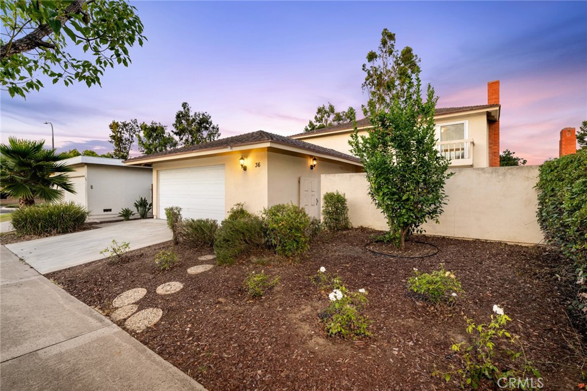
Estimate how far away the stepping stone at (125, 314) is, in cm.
312.9
